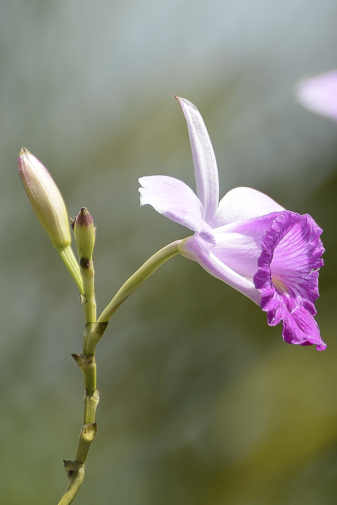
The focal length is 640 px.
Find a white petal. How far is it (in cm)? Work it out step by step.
Location: (202, 159)
Edges: (190, 101), (211, 218)
Size in the image = sqrt((211 - 190)**2 + (218 - 101)**2) = 119 px
True size ~ 3.5 cm
Distance = focal length * true size / size in the image = 640 * 3.5 / 119 = 18.8 cm
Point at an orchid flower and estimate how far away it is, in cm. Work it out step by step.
Location: (243, 238)
Edges: (177, 97), (324, 347)
Size in the image = sqrt((324 - 177)**2 + (347 - 97)**2) = 290 px
True size ~ 8.2 cm
Distance = focal length * true size / size in the image = 640 * 8.2 / 290 = 18.1 cm
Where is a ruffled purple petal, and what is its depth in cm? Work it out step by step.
Location: (291, 276)
Edges: (287, 210), (295, 343)
Size in the image = sqrt((295 - 287)**2 + (343 - 210)**2) = 133 px
True size ~ 3.7 cm
Distance = focal length * true size / size in the image = 640 * 3.7 / 133 = 17.8 cm
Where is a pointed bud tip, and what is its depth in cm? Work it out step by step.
Location: (84, 234)
Edges: (83, 207), (85, 259)
Size in the image = sqrt((85 - 83)**2 + (259 - 207)**2) = 52 px
True size ~ 1.5 cm
Distance = focal length * true size / size in the image = 640 * 1.5 / 52 = 18.5 cm
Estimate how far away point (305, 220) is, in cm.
18.0
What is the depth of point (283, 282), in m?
0.182
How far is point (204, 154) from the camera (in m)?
0.188
